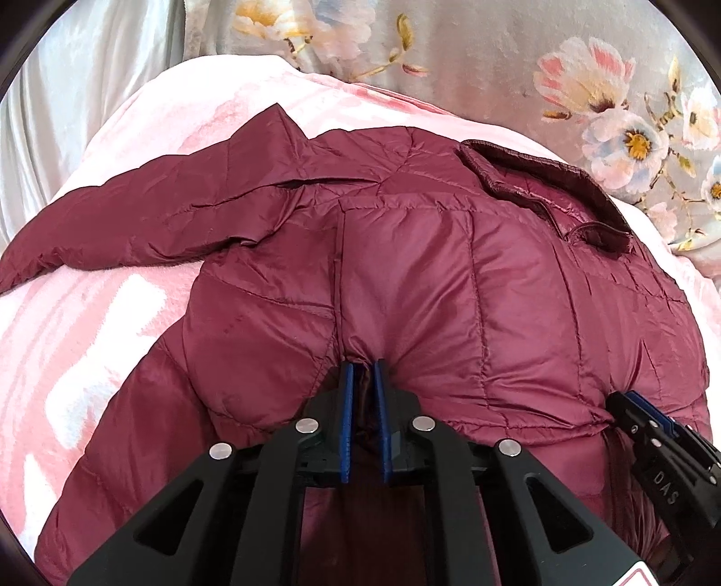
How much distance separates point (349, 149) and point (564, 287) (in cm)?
22.5

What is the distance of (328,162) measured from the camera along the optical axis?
21.8 centimetres

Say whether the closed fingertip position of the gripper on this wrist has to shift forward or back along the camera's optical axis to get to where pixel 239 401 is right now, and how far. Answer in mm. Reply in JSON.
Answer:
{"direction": "back", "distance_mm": 31}

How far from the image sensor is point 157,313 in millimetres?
127

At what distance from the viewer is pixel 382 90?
1.306 ft

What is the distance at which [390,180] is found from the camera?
22.2 centimetres

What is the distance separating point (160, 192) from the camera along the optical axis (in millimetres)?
185

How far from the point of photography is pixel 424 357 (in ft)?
0.379

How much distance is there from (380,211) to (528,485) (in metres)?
0.147

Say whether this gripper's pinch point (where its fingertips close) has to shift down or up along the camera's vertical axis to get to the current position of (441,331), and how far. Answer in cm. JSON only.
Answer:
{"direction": "up", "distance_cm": 2.2}

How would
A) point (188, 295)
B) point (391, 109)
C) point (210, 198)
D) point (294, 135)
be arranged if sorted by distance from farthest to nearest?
point (391, 109) → point (294, 135) → point (210, 198) → point (188, 295)

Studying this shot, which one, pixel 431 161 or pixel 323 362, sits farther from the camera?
pixel 431 161

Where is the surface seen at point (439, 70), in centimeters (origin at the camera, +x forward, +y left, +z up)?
(33.6, -13.1, 39.1)

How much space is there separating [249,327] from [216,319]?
0.019 meters

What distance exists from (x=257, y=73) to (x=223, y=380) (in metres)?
0.448

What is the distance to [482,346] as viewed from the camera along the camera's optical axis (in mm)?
113

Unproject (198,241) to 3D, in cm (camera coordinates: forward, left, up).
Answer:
(15.1, 10.3, 3.8)

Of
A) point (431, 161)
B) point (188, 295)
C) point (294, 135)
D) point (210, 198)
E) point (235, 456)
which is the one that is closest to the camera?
point (235, 456)

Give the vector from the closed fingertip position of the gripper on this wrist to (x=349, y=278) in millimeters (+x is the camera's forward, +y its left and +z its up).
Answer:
(3, 6, 46)

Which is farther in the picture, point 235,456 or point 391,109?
point 391,109

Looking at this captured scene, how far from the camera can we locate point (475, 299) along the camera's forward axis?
0.122 metres

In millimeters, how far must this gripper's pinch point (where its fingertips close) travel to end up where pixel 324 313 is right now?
34

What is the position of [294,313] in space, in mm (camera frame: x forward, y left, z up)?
(131, 32, -5)

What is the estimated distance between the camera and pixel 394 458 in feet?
0.219

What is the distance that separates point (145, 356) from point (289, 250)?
100 millimetres

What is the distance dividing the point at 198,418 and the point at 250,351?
38 mm

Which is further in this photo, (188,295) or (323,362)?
(188,295)
